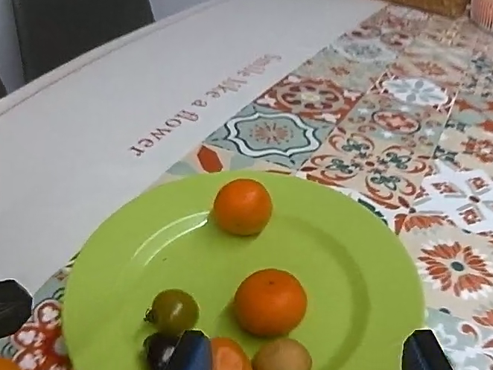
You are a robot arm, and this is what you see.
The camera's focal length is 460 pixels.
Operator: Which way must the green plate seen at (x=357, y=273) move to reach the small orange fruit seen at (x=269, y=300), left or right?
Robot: Left.
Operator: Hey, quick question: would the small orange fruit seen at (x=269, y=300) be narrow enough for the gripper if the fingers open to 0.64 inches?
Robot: No.
